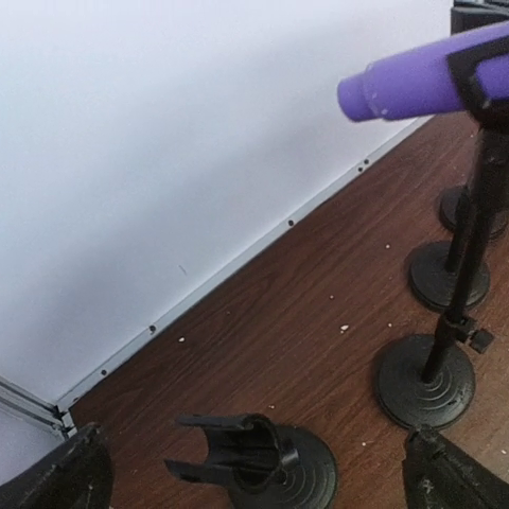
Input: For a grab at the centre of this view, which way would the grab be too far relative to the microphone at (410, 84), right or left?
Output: Left
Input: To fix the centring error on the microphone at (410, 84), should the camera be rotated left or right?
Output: Right
